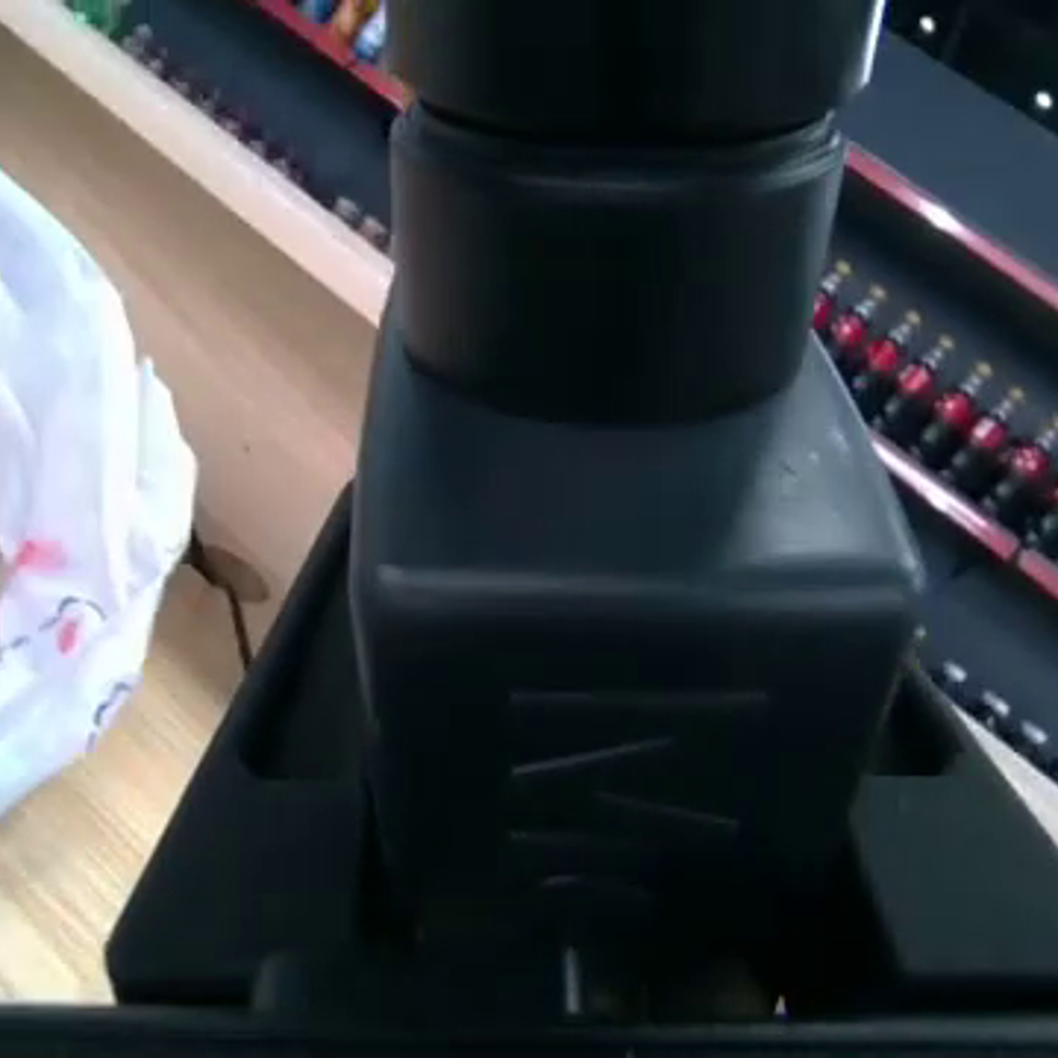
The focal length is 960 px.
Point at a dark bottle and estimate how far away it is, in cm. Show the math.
Location: (956, 407)
Endpoints: (923, 462), (986, 362)
Apparent span = sqrt((986 - 923)^2 + (462 - 362)^2) = 118 px
Real span ≈ 21.7 cm
Depth = focal length * real span / apparent span = 960 * 21.7 / 118 = 176.5 cm
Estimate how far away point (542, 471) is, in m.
0.062
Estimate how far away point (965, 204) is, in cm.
178.9
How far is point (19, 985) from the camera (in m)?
0.233
